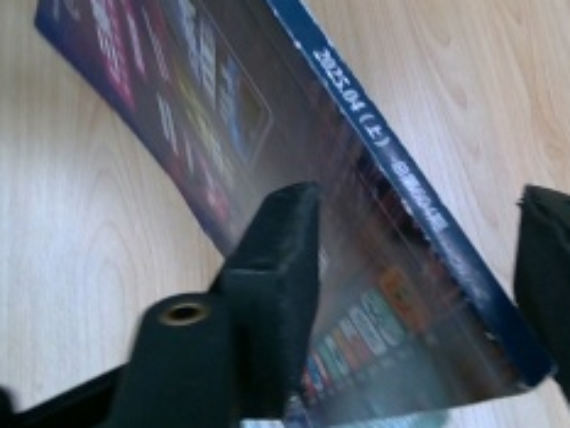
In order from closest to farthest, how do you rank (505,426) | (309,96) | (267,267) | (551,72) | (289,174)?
(267,267) → (309,96) → (289,174) → (505,426) → (551,72)

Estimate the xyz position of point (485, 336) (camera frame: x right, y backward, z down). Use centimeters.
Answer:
(3.3, -8.5, 2.1)

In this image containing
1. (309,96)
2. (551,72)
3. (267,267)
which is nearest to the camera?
(267,267)

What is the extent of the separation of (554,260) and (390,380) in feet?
0.269

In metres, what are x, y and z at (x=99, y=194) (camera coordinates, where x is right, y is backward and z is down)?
(-0.098, -0.308, -0.011)

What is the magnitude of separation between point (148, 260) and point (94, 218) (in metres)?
0.037

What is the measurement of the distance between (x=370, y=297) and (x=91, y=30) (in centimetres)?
19.8

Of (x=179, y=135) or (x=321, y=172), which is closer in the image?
(x=321, y=172)

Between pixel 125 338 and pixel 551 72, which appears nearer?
pixel 125 338

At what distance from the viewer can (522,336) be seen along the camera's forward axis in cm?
8.2

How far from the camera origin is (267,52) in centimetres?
13.1

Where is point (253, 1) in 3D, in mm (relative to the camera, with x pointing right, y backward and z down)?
(-7, -121, -48)

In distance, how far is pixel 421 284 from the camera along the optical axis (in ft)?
0.375

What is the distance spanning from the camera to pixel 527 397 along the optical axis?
28.6 cm

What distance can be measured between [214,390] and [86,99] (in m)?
0.297

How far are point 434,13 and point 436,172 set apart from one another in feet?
0.405

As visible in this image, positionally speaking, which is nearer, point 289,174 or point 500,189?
point 289,174

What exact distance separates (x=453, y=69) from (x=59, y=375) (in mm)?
294

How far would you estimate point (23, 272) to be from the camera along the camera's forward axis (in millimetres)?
292

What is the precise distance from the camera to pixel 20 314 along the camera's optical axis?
0.286m

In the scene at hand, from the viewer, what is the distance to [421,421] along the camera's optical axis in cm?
27.6

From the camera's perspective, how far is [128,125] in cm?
31.7

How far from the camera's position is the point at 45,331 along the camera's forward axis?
0.284 metres
